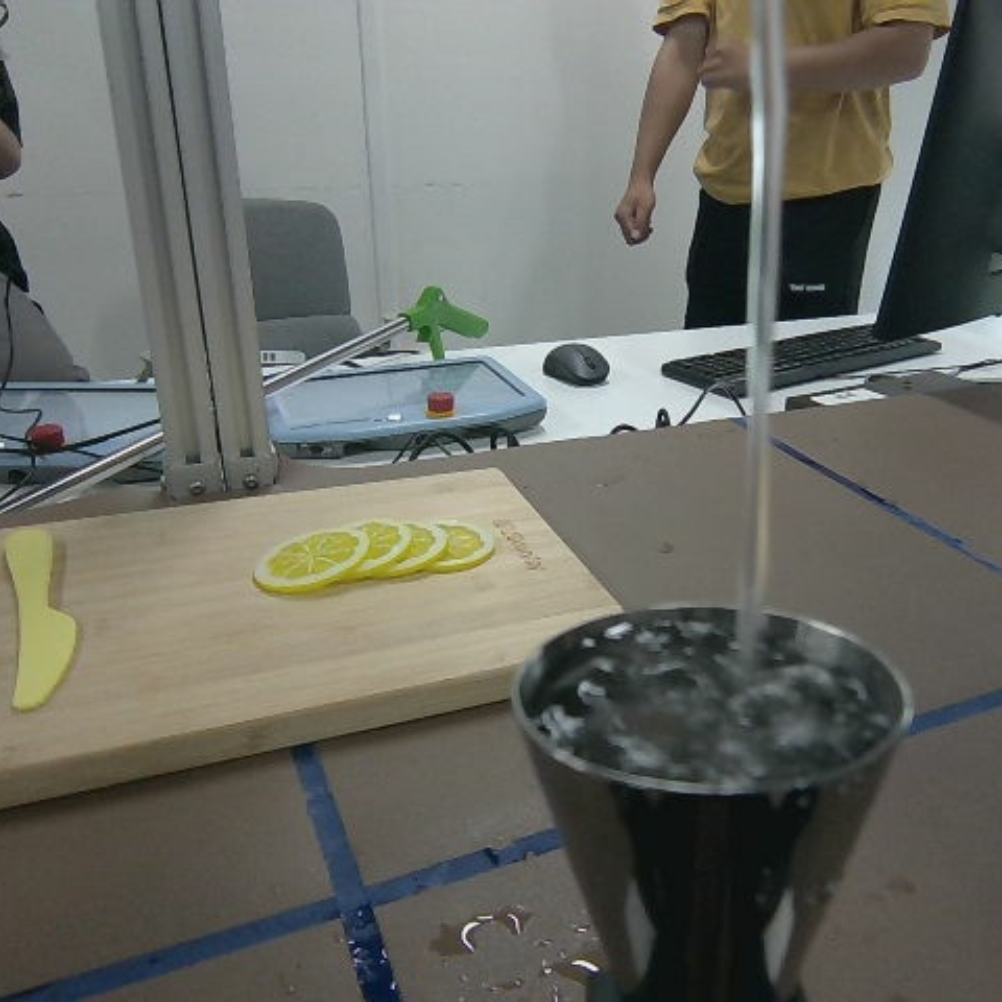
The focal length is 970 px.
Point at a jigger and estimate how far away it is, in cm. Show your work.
Position in the image: (704, 877)
Edges: (550, 804), (869, 804)
Span in pixels = 869 - 550 = 319 px
Physical span ≈ 4.4 cm
Depth = focal length × physical span / span in pixels = 970 × 4.4 / 319 = 13.4 cm
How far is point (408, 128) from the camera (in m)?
2.442
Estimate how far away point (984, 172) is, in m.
0.948
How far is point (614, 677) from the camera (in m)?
0.148
